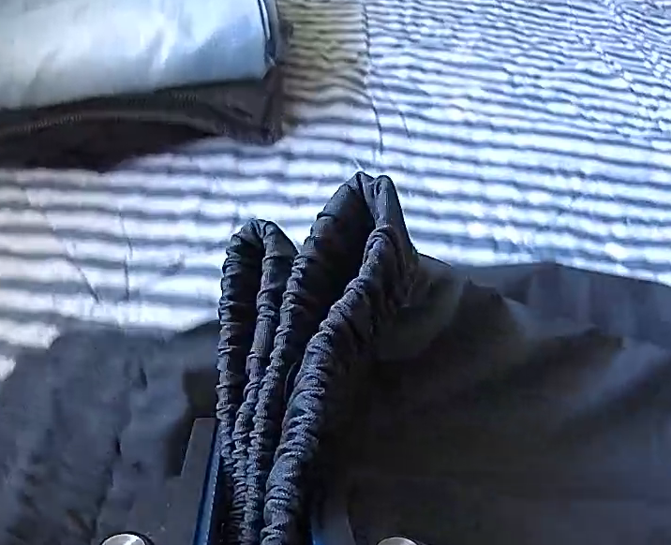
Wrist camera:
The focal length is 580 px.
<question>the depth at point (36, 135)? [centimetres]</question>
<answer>33.0 centimetres</answer>
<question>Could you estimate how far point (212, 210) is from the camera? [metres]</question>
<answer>0.323 metres</answer>
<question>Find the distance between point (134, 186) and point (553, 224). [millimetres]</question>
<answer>253 millimetres</answer>
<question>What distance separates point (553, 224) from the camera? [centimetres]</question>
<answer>33.1 centimetres</answer>
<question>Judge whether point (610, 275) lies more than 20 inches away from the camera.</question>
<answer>no</answer>
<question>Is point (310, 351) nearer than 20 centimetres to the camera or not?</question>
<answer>yes</answer>
